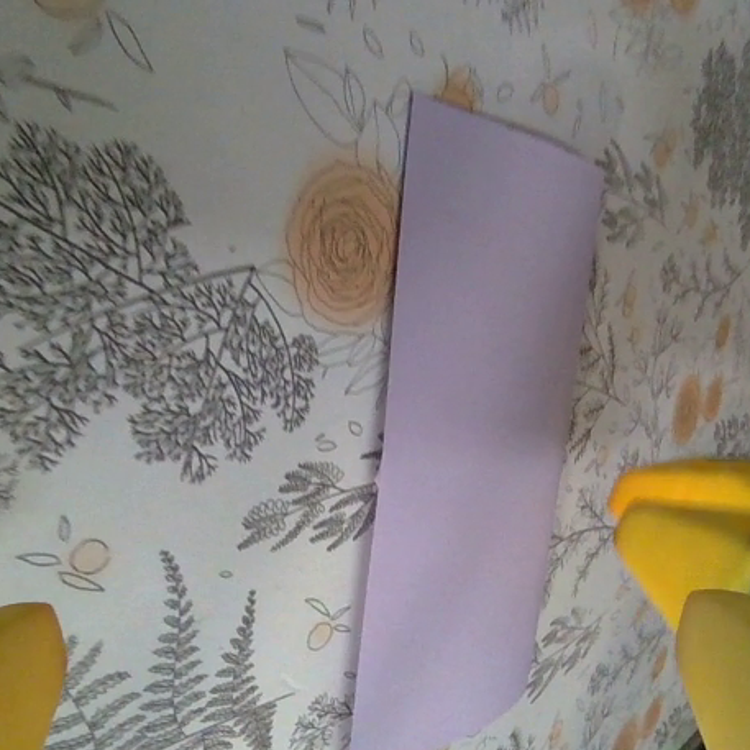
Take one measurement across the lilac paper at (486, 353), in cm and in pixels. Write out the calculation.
Physical size ~ 21.2 cm
Endpoints: (449, 741), (508, 127)
Size in the image = sqrt((508 - 449)**2 + (741 - 127)**2) = 617 px
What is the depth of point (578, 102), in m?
0.216
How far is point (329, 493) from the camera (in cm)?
16.7
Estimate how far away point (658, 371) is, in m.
0.305
